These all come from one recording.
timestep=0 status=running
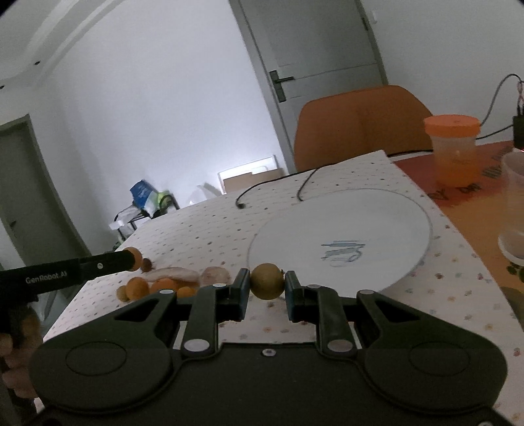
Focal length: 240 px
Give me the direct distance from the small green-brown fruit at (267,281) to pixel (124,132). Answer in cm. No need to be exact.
approx. 219 centimetres
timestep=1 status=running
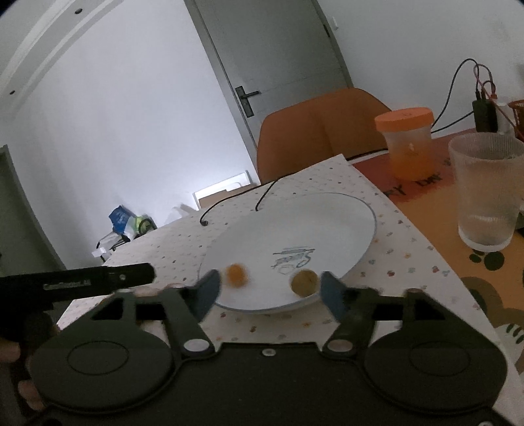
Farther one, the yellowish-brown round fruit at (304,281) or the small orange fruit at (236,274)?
the small orange fruit
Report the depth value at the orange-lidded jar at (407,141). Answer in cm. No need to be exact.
approx. 31 centimetres
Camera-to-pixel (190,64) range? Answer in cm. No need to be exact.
approx. 143 centimetres
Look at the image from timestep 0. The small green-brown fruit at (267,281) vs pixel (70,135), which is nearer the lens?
the small green-brown fruit at (267,281)
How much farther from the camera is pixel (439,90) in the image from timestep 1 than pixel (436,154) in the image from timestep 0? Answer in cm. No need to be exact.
33 centimetres
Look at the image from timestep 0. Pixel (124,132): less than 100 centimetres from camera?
nope
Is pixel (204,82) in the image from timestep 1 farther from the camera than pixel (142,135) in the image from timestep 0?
nope
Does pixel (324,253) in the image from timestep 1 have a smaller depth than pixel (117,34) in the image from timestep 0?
yep
